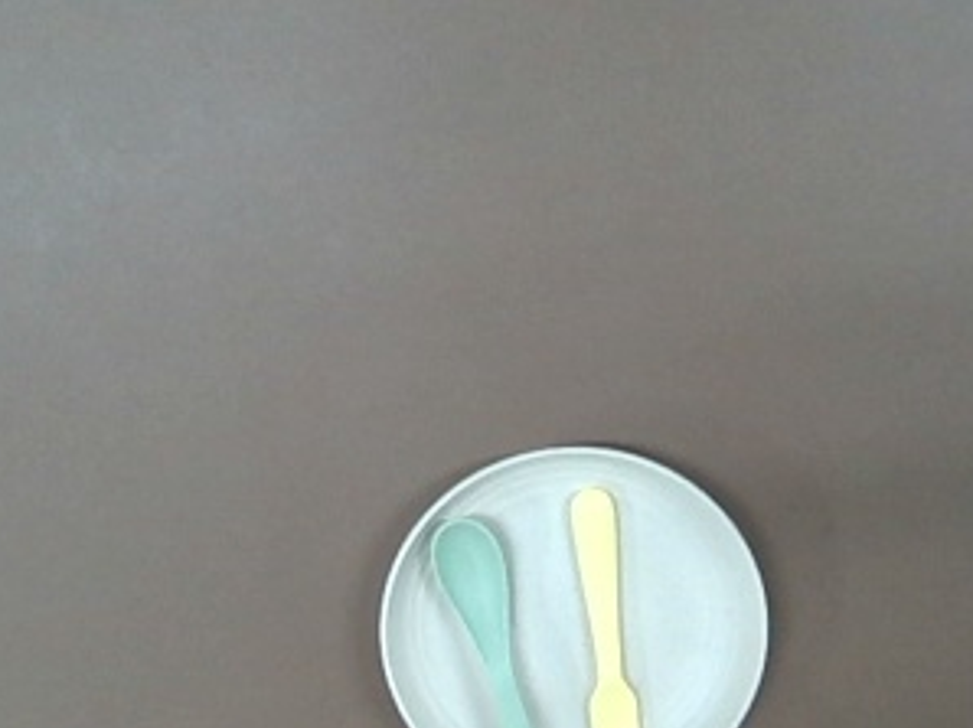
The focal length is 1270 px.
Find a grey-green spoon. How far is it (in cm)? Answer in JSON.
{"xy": [471, 566], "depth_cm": 65.7}
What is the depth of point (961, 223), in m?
0.630
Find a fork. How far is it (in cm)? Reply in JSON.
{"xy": [592, 517], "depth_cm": 65.2}
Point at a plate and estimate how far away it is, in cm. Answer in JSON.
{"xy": [693, 621], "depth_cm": 66.7}
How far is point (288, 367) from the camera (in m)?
0.642
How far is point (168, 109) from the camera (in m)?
0.616
